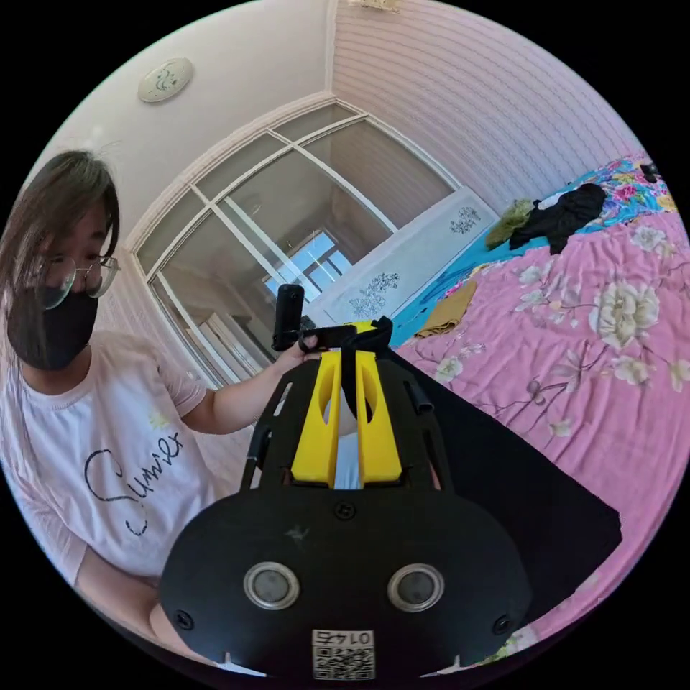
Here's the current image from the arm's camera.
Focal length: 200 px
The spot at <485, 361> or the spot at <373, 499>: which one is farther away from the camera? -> spot at <485, 361>
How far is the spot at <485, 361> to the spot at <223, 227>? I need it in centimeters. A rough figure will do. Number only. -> 227
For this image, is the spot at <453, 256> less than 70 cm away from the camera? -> No.
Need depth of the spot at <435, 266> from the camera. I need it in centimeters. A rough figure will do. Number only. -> 143
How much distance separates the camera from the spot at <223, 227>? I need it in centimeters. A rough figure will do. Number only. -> 152
